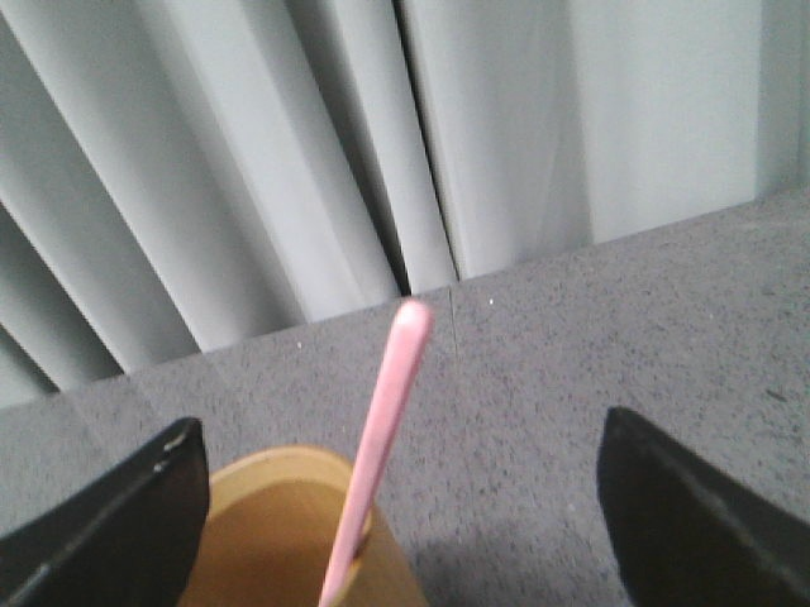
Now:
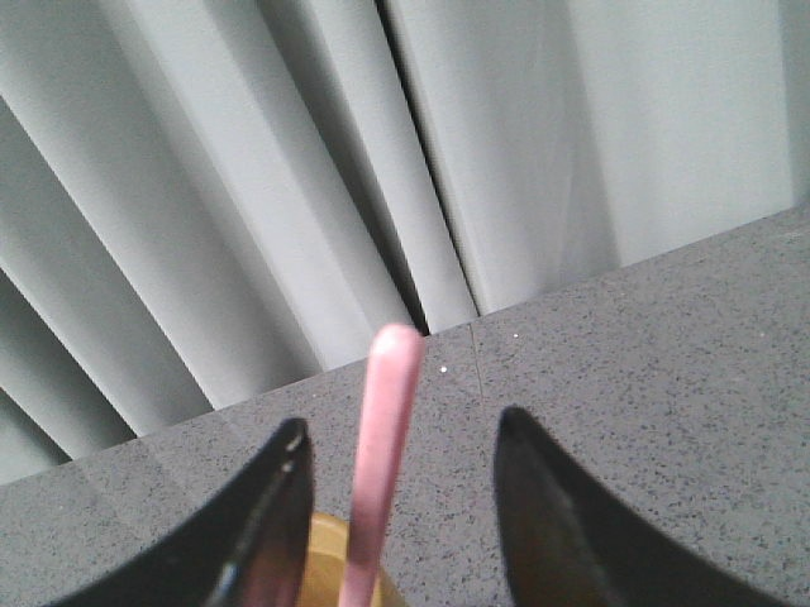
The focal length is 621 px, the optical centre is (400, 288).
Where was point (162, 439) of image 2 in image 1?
[151, 376]
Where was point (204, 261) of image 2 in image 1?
[200, 210]
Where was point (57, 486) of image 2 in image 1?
[48, 414]
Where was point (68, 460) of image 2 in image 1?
[58, 391]
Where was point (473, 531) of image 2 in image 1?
[441, 474]
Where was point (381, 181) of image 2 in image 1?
[376, 148]
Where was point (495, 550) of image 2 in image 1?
[460, 492]
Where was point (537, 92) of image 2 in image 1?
[529, 73]
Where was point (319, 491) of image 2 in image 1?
[303, 431]
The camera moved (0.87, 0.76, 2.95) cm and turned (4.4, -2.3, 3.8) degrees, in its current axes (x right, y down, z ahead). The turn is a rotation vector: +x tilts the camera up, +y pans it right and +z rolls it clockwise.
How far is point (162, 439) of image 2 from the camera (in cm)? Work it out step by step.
Match in image 1: (151, 376)
Lens distortion: small
With the camera's turn undone = (151, 376) rotated by (-4.4, 2.3, -3.8) degrees = (184, 439)
Parallax in x = 184 - 162 = 22 px
Pixels from centre = 184 - 400 = -216 px
Depth = (focal length * move right - pixels from centre * move ahead) / parallax = (621 * 0.87 - (-216) * 2.95) / 22 = (540.27 - (-637.2)) / 22 = 1177.47 / 22 = 53.5 cm
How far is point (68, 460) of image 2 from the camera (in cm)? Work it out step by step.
Match in image 1: (58, 391)
Lens distortion: small
With the camera's turn undone = (58, 391) rotated by (-4.4, 2.3, -3.8) degrees = (93, 460)
Parallax in x = 93 - 68 = 25 px
Pixels from centre = 93 - 400 = -307 px
Depth = (focal length * move right - pixels from centre * move ahead) / parallax = (621 * 0.87 - (-307) * 2.95) / 25 = (540.27 - (-905.65)) / 25 = 1445.92 / 25 = 57.8 cm
